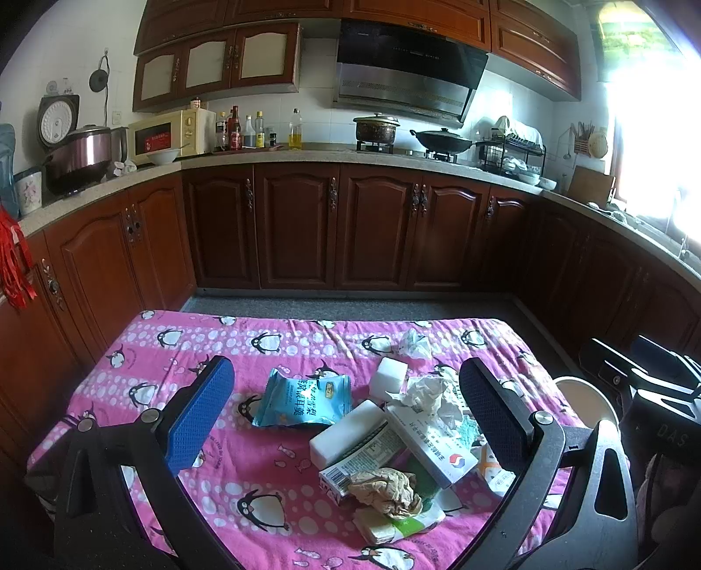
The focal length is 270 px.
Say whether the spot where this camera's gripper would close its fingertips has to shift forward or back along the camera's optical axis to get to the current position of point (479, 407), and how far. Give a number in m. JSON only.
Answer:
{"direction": "back", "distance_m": 0.040}

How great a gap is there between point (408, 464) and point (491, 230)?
1475 millimetres

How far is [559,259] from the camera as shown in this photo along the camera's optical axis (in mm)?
1171

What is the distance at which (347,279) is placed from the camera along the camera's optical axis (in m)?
1.467

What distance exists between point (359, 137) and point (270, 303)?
1.041 m

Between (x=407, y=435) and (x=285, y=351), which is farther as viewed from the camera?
(x=285, y=351)

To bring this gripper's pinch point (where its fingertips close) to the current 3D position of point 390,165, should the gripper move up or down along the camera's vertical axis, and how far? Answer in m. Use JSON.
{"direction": "up", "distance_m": 0.610}

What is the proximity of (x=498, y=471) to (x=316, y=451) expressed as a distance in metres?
0.209

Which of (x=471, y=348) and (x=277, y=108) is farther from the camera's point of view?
(x=277, y=108)

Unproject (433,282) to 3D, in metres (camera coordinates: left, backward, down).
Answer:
(-0.503, -1.524, -0.032)

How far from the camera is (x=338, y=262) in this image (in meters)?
1.413

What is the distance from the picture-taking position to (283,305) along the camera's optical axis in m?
1.432

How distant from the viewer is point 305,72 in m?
1.331

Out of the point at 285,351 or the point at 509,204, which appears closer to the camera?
the point at 285,351

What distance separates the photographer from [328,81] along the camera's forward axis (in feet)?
4.512

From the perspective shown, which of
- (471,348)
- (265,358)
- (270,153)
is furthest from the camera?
(270,153)

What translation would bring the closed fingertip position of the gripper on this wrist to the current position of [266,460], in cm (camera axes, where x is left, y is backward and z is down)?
(9.5, -13.3, 17.0)

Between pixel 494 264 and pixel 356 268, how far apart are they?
0.863 metres

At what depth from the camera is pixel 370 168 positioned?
117.8 centimetres

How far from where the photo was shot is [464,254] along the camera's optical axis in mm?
1443

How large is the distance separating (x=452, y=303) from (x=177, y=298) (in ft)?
5.125

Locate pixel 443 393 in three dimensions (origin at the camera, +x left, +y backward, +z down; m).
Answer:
(-0.092, -0.232, 0.101)

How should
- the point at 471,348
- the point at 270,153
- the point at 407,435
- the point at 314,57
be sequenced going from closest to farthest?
the point at 407,435 → the point at 471,348 → the point at 270,153 → the point at 314,57

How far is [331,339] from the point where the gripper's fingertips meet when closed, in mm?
343

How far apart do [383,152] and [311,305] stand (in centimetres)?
90.3

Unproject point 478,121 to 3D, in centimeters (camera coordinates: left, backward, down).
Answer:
(-95.9, -152.5, -120.8)

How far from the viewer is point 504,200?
129.2 cm
